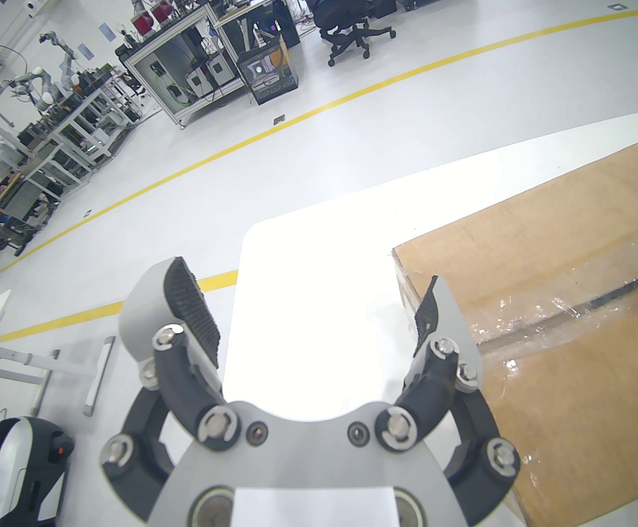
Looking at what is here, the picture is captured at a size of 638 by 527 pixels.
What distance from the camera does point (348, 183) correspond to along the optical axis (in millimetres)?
1429

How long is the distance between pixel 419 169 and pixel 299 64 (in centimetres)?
231.8

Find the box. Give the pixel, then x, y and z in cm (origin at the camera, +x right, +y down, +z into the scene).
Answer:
(548, 280), at (20.0, 1.2, 18.8)

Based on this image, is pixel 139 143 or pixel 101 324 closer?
pixel 101 324

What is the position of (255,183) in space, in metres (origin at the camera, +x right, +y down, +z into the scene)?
(-0.410, -0.621, 1.774)

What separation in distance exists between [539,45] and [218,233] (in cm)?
262.8

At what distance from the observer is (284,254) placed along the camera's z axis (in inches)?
21.00

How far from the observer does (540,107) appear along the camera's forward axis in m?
1.198

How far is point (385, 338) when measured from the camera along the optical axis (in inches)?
14.67

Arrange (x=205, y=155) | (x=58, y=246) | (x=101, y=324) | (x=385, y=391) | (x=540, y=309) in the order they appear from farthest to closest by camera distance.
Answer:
(x=58, y=246)
(x=205, y=155)
(x=101, y=324)
(x=385, y=391)
(x=540, y=309)

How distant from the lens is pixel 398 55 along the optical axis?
77.15 inches

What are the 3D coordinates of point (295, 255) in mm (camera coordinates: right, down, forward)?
(-33, -24, 520)

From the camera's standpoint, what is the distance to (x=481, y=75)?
1.483 metres

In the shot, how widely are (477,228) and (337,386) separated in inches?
11.35

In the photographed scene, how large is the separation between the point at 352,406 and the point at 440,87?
2.067m

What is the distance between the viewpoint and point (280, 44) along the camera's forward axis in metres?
2.061

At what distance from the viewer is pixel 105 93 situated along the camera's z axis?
11.879 feet

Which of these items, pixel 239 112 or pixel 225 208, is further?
pixel 239 112
